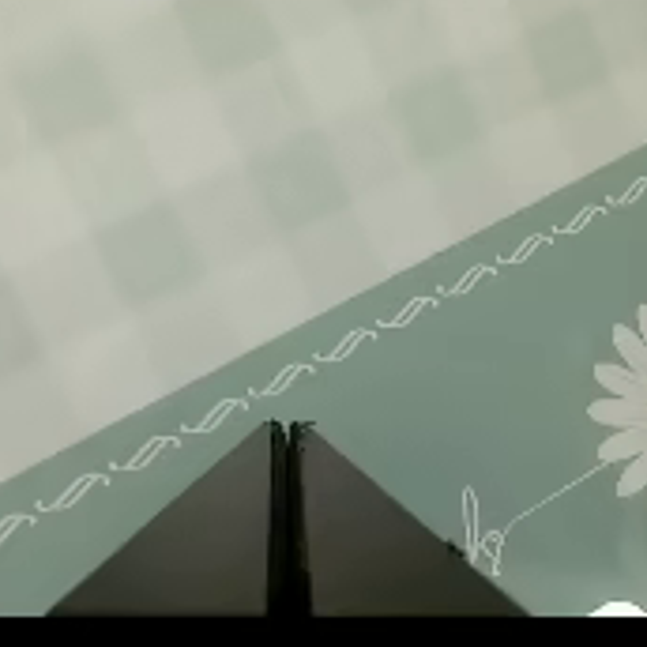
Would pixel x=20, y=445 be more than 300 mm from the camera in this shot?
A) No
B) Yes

B

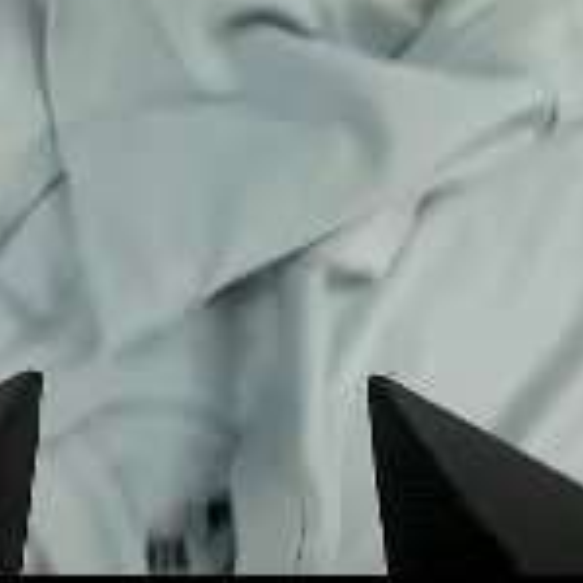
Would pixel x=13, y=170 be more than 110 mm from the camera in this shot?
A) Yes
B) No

A

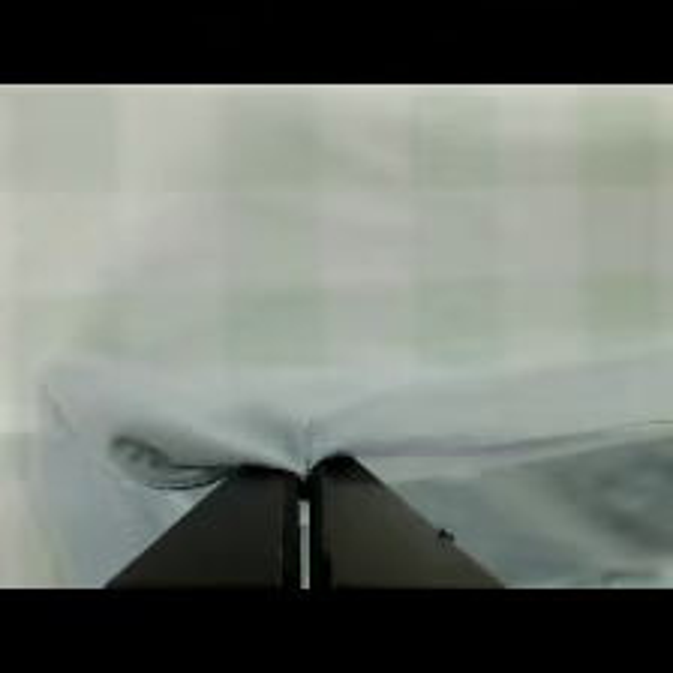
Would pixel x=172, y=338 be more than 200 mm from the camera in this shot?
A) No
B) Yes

B

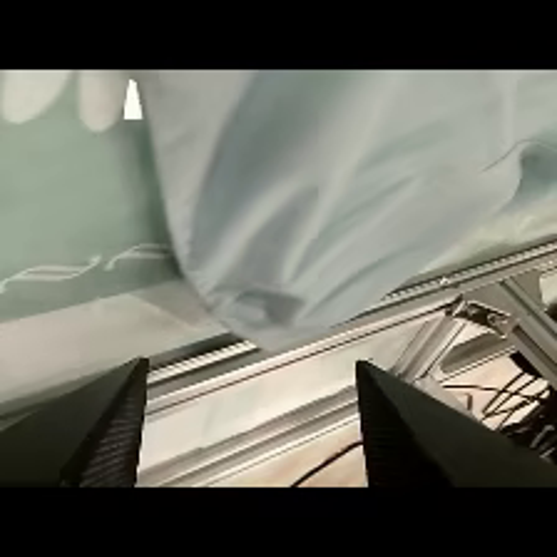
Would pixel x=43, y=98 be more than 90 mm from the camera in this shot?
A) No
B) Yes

B

